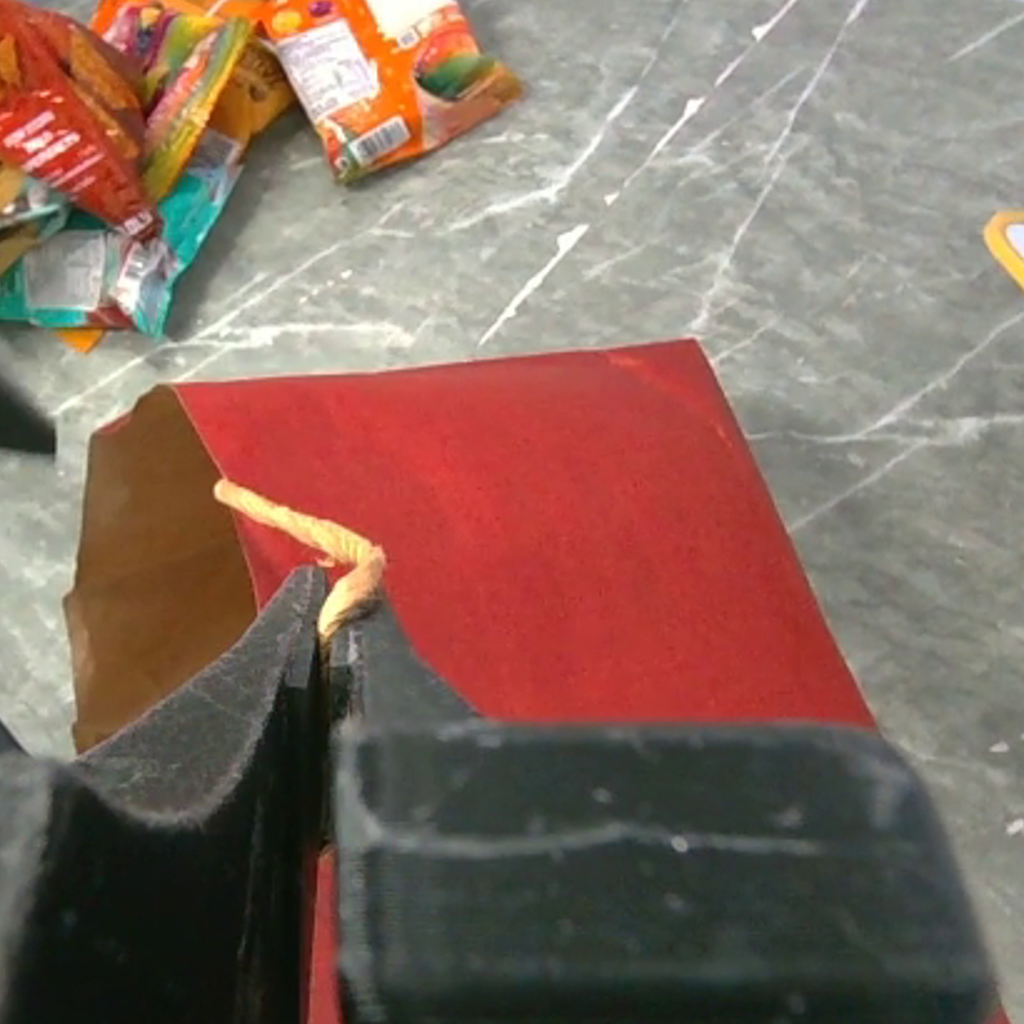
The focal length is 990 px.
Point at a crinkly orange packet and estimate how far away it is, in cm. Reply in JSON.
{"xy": [383, 58], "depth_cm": 61.4}
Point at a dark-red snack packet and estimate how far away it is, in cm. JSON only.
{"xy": [11, 71], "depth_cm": 53.6}
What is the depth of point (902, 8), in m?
0.597
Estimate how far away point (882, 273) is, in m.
0.524
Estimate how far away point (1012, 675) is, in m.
0.427
